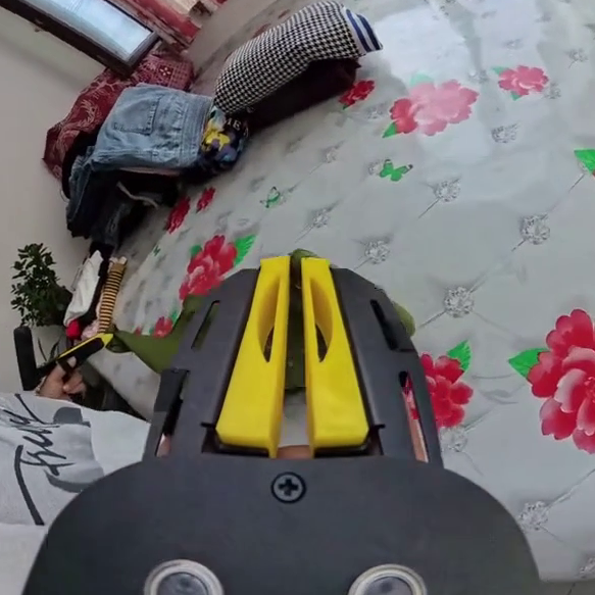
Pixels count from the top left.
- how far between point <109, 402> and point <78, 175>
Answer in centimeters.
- They're about 142.9 centimeters apart.
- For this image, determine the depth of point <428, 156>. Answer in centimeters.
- About 38.1 centimeters from the camera.
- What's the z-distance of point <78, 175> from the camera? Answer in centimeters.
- Around 88.0 centimeters.
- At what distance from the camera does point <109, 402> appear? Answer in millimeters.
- Around 1582 millimeters.
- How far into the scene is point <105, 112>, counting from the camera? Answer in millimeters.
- The camera is 1247 millimeters from point <105, 112>.
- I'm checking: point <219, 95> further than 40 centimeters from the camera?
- yes
